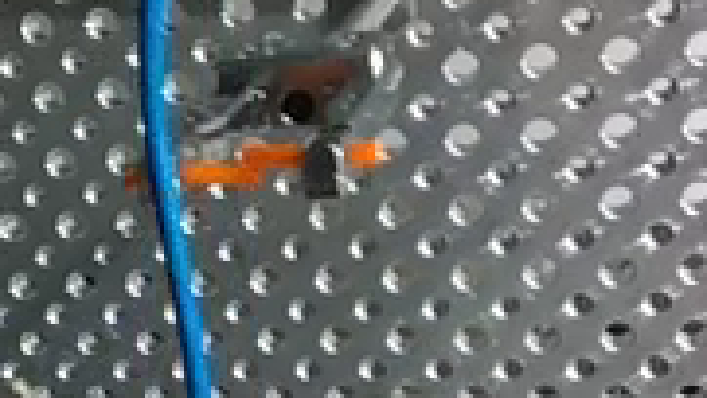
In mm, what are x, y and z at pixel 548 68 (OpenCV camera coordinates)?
(51, -34, 325)

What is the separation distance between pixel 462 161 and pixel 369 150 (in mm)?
166

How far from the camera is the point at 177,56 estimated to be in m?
0.337

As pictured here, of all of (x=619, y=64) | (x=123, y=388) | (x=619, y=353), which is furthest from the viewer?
(x=123, y=388)

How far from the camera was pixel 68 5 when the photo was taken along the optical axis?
0.336 meters

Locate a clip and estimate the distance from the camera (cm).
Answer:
(291, 91), 21.0 cm

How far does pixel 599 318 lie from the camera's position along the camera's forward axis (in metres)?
0.343

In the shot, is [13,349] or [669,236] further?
[13,349]

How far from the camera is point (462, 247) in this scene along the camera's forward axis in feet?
1.122

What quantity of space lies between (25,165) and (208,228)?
0.060 metres

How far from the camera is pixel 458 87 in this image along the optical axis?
329 millimetres

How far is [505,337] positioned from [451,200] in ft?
0.146

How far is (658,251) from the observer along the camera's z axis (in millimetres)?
335

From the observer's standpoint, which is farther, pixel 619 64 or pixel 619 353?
pixel 619 353

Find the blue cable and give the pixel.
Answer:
(158,111)

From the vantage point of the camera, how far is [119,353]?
0.368 metres

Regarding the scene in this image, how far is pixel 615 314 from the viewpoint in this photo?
0.342 meters

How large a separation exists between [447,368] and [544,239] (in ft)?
0.165

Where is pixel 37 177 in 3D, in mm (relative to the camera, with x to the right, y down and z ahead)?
(-96, -7, 354)
